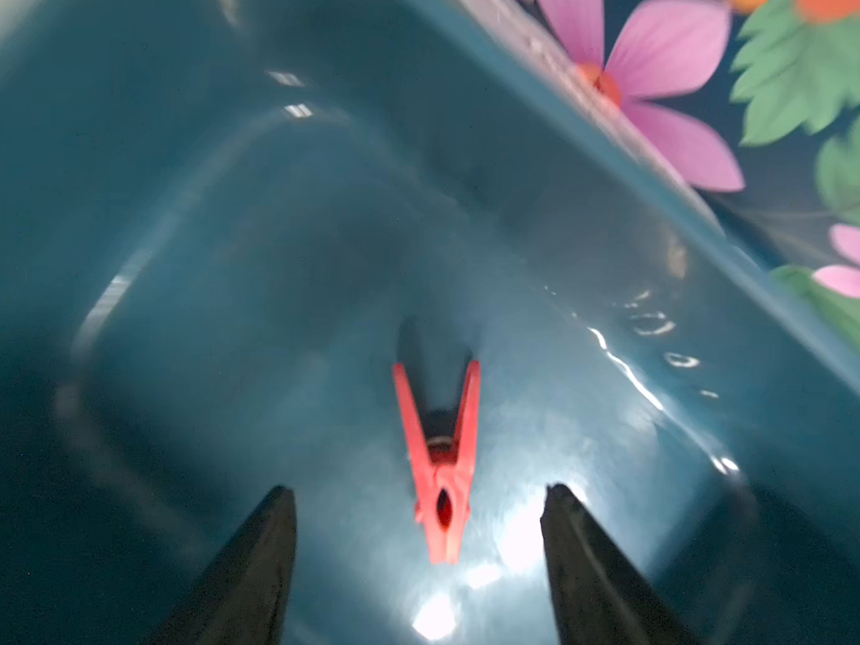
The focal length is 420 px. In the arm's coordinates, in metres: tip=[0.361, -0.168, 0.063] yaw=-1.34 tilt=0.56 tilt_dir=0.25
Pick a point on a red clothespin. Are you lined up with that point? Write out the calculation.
Red clothespin: pixel (437, 464)
Going straight down, the gripper lands at: (412, 452)
Error right in the image ~ 0.009 m
Error up in the image ~ -0.003 m
Image right, in the arm's axes = (cos(yaw), sin(yaw)) = (cos(-1.34), sin(-1.34)) = (0.229, -0.973)
Image up, in the arm's axes = (-sin(yaw), cos(yaw)) = (0.973, 0.229)
Move = error right * image right + error up * image up = 0.009 * (0.229, -0.973) + (-0.003) * (0.973, 0.229) = (-0.001, -0.009) m
Target = tip + move = (0.361, -0.168) + (-0.001, -0.009) = (0.360, -0.177) m
Length of the move = sqrt((-0.001)**2 + (-0.009)**2) = 0.009 m
Lined up (within 0.02 m)? 0.009 < 0.02, so yes
